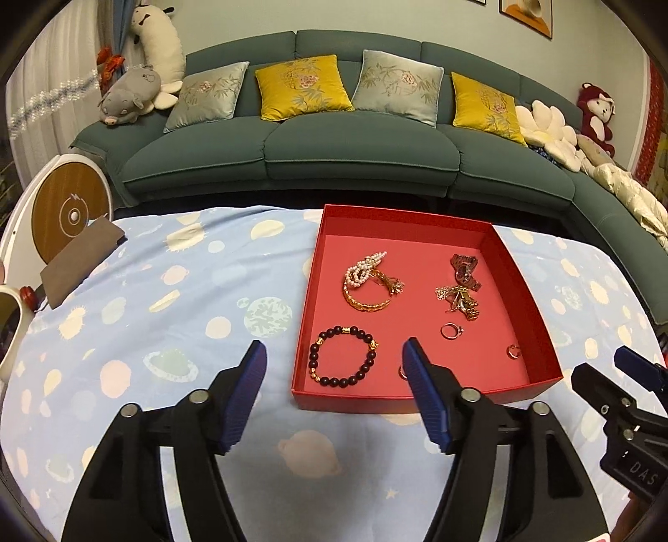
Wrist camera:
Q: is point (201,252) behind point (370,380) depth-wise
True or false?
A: true
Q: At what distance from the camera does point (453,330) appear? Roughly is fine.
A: about 0.25 metres
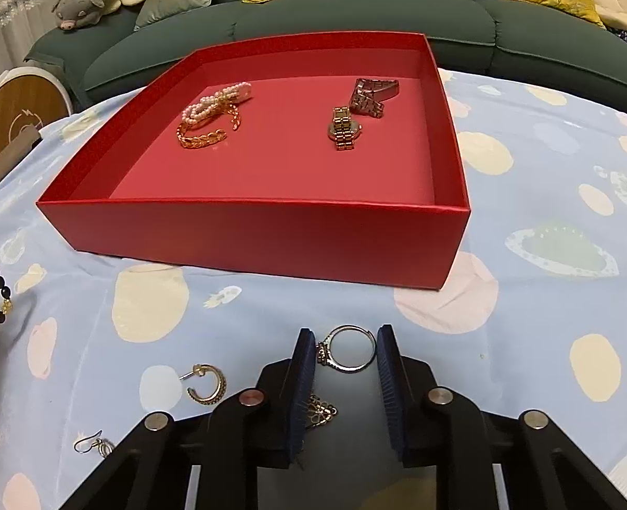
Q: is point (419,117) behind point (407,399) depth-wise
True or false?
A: true
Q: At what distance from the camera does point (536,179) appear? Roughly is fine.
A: about 0.17 metres
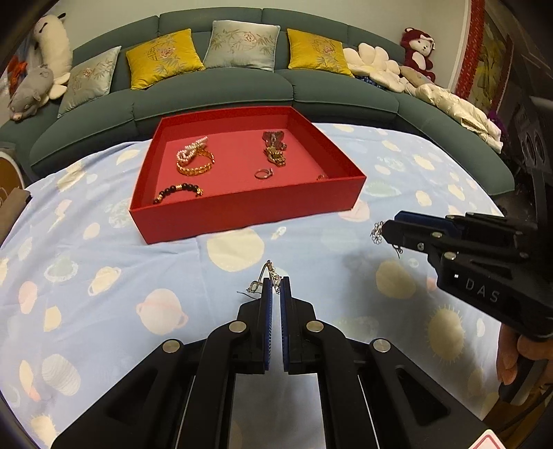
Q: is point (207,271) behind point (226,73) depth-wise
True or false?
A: false
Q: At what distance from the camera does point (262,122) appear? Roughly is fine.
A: about 0.36 metres
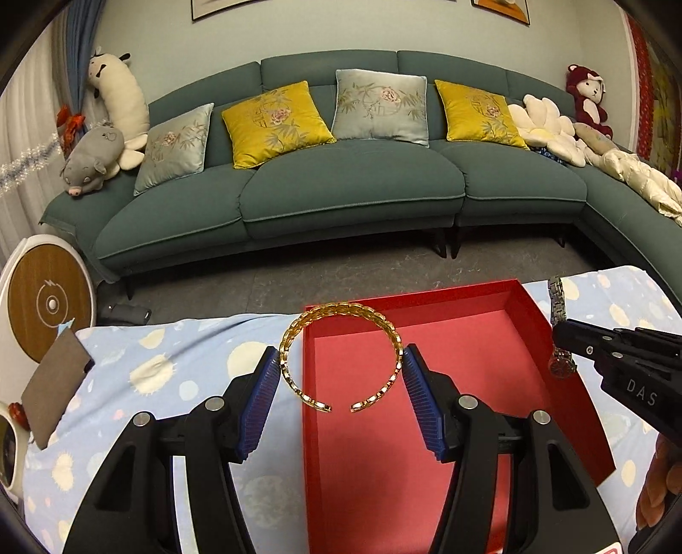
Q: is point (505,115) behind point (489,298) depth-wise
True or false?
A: true
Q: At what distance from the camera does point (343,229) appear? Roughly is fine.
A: about 0.80 metres
